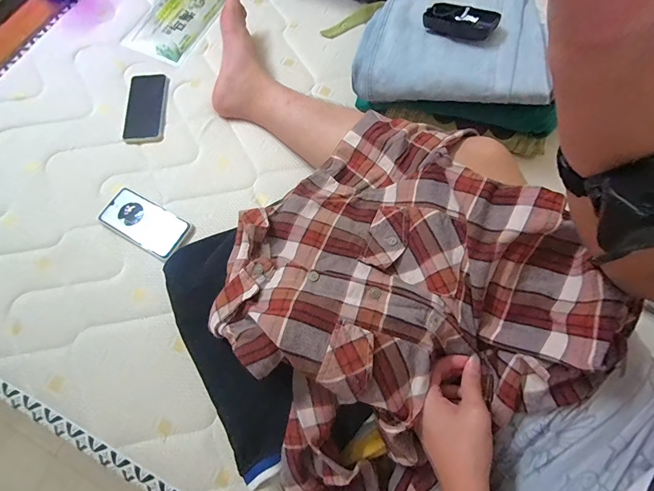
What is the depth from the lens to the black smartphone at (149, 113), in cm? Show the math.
Edges: (150, 74), (142, 143)
Real size parallel to the image plane ≈ 13.5 cm
Size in the image = sqrt((150 - 142)^2 + (143 - 74)^2) = 69 px
Focal length ≈ 340 px
Depth = focal length * real size / size in the image = 340 * 13.5 / 69 = 66.5 cm
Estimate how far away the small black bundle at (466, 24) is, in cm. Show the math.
Edges: (422, 16), (497, 27)
Real size parallel to the image plane ≈ 11.7 cm
Size in the image = sqrt((497 - 422)^2 + (27 - 16)^2) = 76 px
Depth = focal length * real size / size in the image = 340 * 11.7 / 76 = 52.3 cm
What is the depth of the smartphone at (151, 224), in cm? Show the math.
Edges: (109, 202), (180, 245)
Real size parallel to the image plane ≈ 14.1 cm
Size in the image = sqrt((180 - 109)^2 + (245 - 202)^2) = 83 px
Depth = focal length * real size / size in the image = 340 * 14.1 / 83 = 57.8 cm
